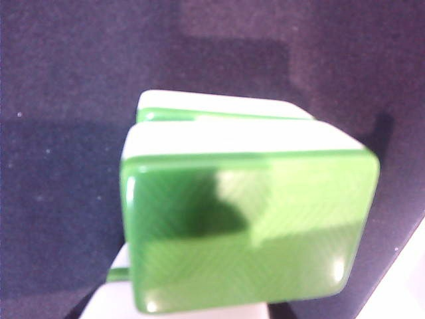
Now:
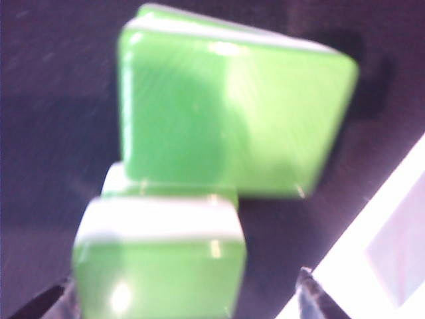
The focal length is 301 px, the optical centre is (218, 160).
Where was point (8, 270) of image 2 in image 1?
out of view
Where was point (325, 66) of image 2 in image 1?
[350, 171]
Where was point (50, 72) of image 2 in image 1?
[44, 169]
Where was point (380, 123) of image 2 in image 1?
[401, 173]
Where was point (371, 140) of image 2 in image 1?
[394, 190]
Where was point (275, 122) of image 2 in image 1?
[299, 231]
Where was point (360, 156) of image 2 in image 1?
[384, 207]
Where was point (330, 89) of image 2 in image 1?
[358, 192]
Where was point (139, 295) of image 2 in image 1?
out of view
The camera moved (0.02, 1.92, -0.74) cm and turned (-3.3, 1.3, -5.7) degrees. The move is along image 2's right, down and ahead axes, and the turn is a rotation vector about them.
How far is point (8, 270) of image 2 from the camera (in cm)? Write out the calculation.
Match in image 1: out of view, so can't triangulate
Estimated depth ≈ 12.9 cm
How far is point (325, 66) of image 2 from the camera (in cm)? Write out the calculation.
Match in image 1: (350, 171)
Lens distortion: small
Without the rotation = (350, 171) rotated by (3.3, -1.3, 5.7) degrees = (341, 166)
Disparity in y = 166 - 66 = 100 px
Pixels from centre = 166 - 160 = 6 px
Depth = (focal length · move down - pixels from centre · move ahead) / disparity = (301 · 1.92 - 6 · (-0.74)) / 100 = (577.92 - (-4.44)) / 100 = 582.36 / 100 = 5.8 cm
